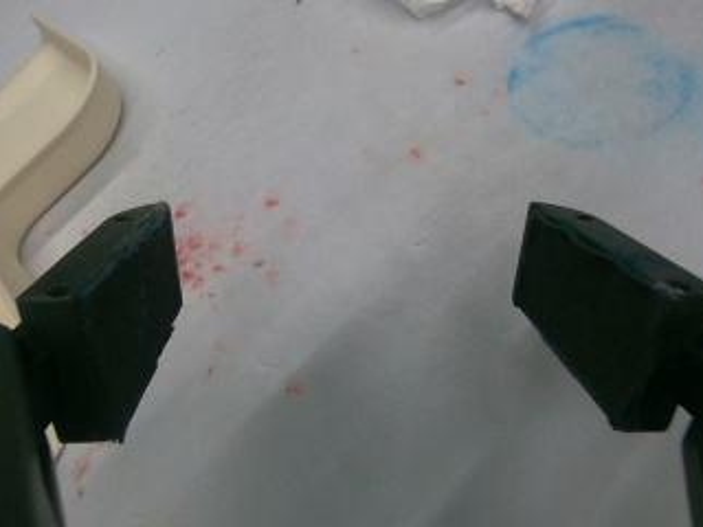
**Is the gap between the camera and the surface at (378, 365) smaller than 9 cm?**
no

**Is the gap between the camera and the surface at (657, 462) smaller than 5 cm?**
no

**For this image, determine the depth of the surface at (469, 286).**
around 11.9 cm

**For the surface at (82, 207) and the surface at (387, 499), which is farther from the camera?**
the surface at (82, 207)

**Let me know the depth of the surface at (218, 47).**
around 19.0 cm

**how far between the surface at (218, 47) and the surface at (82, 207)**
around 8.4 cm

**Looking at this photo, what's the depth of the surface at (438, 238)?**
around 12.7 cm

